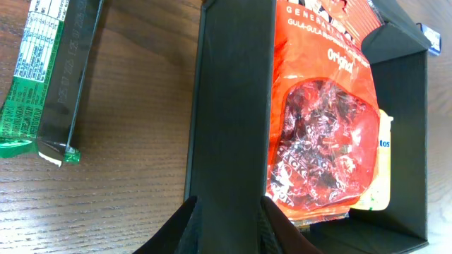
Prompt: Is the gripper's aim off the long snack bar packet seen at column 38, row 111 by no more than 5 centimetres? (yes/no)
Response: No.

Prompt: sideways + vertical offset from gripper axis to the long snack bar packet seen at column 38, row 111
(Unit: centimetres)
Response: Left by 9.1 centimetres, then up by 3.1 centimetres.

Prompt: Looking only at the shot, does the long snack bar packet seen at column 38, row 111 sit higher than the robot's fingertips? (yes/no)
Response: Yes.

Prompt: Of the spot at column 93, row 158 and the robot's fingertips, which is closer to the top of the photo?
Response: The spot at column 93, row 158.

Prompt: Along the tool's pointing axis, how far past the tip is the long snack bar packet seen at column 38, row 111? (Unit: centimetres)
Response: 3.1 centimetres.

